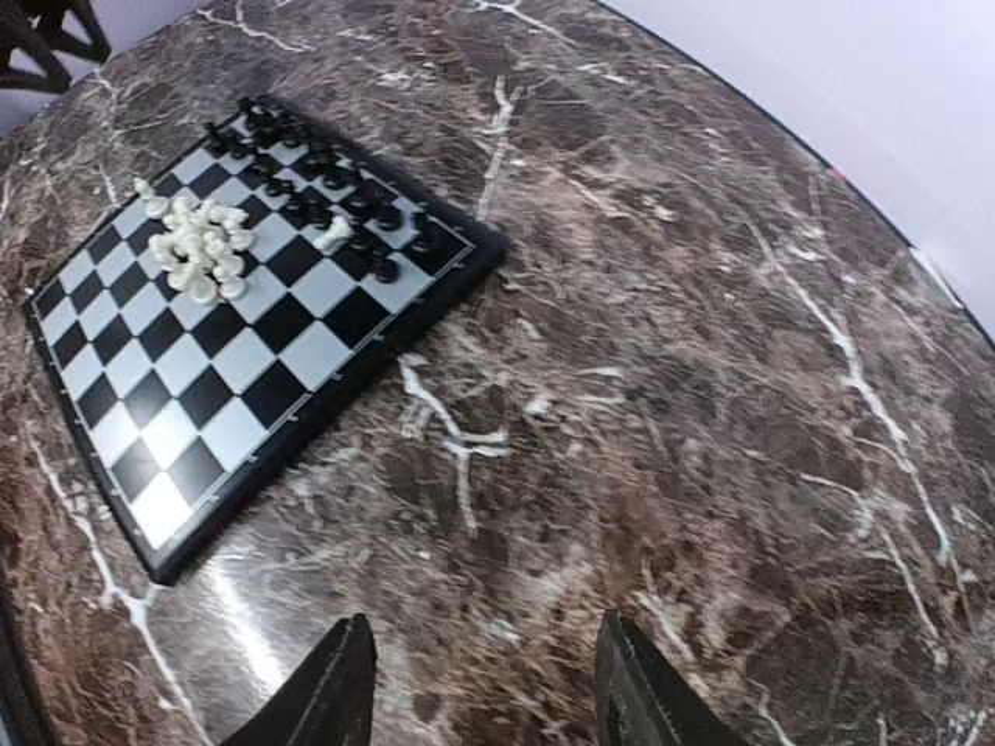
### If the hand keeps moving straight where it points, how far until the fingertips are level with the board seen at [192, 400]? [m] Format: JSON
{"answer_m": 0.185}

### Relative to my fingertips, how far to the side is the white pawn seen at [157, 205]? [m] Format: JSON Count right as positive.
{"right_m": -0.249}

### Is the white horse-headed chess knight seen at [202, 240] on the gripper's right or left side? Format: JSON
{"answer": "left"}

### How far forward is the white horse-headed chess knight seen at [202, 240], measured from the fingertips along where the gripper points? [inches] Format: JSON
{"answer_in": 9.8}

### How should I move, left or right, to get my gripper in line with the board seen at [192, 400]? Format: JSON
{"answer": "left"}

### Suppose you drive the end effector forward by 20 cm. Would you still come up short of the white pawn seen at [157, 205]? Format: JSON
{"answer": true}

